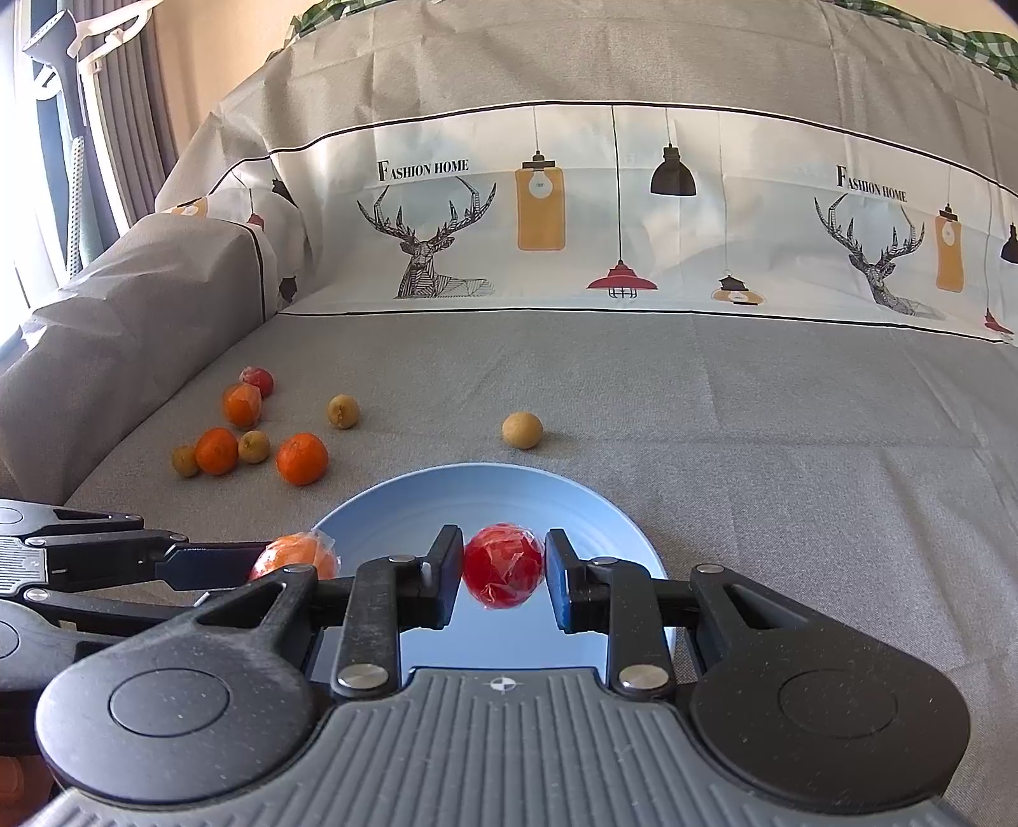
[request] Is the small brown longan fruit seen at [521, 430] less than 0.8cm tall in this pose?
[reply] No
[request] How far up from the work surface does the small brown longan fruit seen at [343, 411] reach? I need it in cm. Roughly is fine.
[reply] 2cm
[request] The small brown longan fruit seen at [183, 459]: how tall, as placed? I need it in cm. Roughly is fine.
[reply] 3cm
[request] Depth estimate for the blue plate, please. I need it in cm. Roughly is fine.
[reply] 28cm
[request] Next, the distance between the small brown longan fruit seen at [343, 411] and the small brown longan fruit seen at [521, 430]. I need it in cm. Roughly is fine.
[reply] 14cm
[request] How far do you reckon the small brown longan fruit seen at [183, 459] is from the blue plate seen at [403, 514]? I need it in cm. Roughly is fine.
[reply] 21cm
